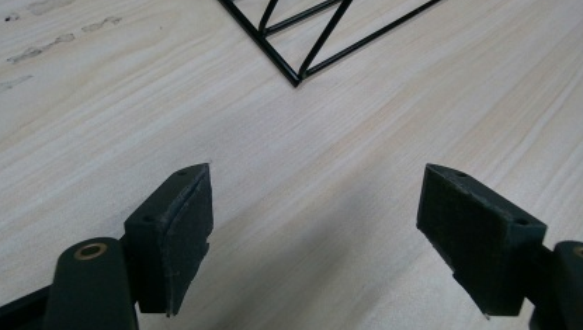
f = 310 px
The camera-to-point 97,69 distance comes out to 14.1 centimetres.
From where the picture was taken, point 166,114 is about 13.9 centimetres away.
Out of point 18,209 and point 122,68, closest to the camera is point 18,209.
